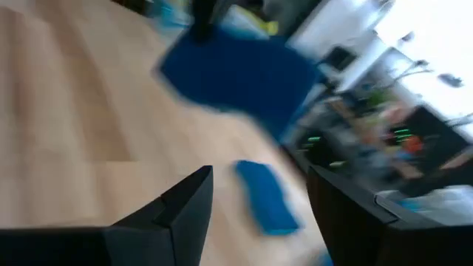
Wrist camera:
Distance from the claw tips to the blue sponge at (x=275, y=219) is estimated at 19.0 cm.
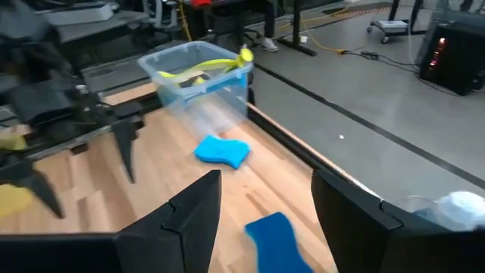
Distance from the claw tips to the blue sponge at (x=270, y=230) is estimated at 28.8 cm.
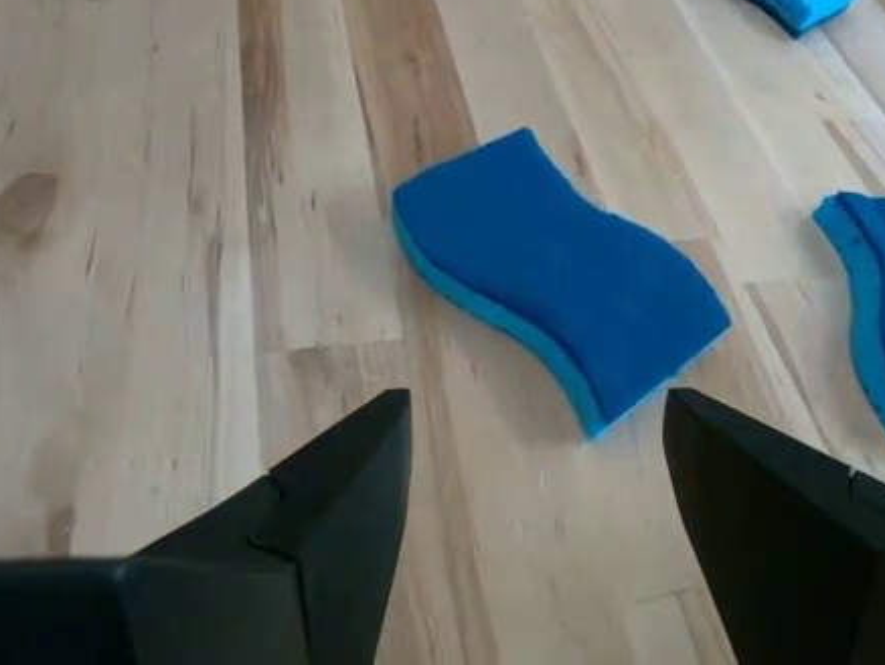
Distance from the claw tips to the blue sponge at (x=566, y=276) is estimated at 10.6 cm.
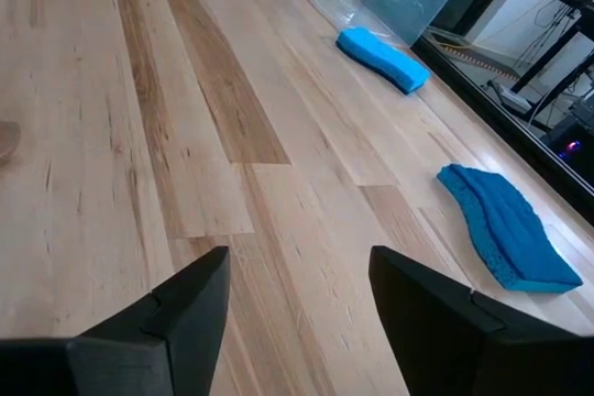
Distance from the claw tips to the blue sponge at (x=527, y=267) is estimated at 19.0 cm.
